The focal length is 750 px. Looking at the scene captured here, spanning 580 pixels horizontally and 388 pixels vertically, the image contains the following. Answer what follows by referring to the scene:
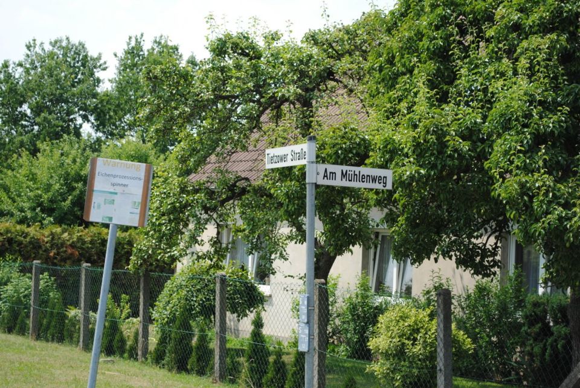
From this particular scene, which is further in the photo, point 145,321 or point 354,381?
point 145,321

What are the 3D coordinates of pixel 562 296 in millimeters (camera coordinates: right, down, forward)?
(3819, 1438, 10461)

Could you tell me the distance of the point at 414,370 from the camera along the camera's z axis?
761 cm

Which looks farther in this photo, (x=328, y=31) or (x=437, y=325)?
(x=328, y=31)

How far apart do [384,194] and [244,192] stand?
4266 millimetres

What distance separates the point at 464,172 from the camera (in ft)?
25.2

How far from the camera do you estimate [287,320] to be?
15938mm

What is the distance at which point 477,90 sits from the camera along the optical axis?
7.61 meters

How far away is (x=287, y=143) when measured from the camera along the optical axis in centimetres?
1078

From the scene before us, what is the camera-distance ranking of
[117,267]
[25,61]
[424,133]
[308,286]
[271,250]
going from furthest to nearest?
[25,61] > [117,267] > [271,250] > [424,133] > [308,286]

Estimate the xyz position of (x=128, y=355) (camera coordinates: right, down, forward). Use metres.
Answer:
(-2.64, 2.64, 12.21)

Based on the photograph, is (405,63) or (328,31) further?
(328,31)

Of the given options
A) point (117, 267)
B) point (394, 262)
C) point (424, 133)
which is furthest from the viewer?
point (117, 267)

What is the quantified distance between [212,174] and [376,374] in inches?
254

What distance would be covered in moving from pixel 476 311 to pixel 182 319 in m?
4.42

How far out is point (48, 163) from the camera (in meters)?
29.5

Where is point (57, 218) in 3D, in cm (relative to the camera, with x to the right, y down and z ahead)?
(-910, 97, 2928)

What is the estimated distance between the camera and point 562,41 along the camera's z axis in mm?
7137

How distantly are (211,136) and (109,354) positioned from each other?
13.7ft

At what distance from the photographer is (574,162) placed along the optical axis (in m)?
6.80

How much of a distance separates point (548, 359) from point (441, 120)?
393cm

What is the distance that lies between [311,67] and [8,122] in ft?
121

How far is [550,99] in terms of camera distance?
6879 millimetres
